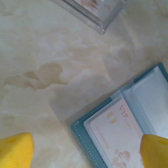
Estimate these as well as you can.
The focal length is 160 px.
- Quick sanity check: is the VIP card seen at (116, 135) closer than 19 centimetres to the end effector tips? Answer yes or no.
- Yes
